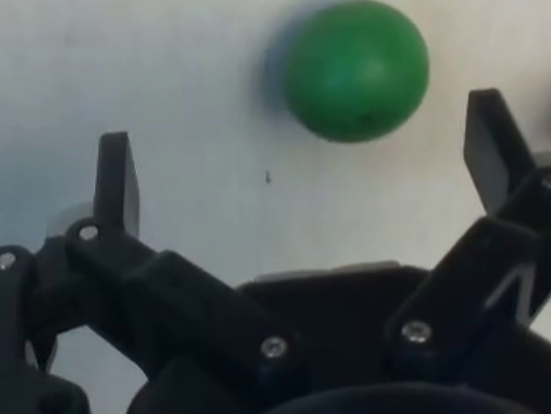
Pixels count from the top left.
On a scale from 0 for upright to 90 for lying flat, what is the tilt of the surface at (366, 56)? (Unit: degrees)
52

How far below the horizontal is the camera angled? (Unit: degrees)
57

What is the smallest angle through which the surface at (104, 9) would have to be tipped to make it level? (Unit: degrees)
0

